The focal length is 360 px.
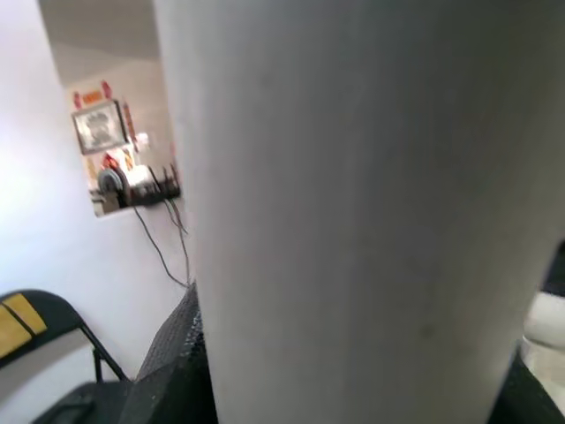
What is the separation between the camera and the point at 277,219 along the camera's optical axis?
5.2 cm

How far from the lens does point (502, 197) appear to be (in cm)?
4.8

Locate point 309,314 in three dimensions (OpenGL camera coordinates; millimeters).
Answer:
(4, -17, -56)

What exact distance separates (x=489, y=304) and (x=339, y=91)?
0.039 metres

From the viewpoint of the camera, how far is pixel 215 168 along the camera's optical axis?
0.053 metres

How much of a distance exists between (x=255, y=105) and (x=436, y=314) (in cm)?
4.0

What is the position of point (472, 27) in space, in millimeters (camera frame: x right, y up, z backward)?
(22, 21, -41)

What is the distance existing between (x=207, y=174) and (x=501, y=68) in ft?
0.134

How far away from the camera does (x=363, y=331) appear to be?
0.055 m

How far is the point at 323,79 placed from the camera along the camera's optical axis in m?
0.044

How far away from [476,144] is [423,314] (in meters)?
0.025

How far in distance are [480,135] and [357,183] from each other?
0.016m

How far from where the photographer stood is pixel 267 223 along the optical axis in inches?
2.06

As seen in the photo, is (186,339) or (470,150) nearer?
(470,150)

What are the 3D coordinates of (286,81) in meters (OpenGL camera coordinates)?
(0.001, 0.016, -0.045)

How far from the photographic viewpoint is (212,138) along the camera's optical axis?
0.052m

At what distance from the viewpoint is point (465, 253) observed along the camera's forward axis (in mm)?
50

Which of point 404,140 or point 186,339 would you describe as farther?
point 186,339

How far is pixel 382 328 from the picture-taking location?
0.054 m
